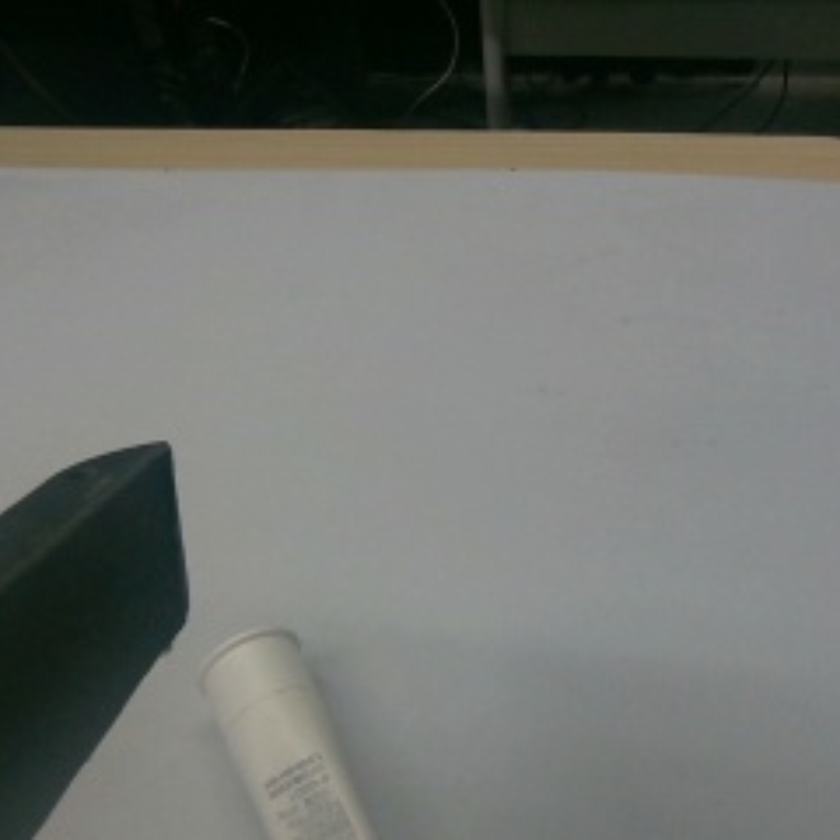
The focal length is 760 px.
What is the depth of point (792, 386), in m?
0.272
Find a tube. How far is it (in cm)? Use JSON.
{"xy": [278, 736], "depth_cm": 17.1}
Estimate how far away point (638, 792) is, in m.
0.180
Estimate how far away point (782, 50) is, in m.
1.380
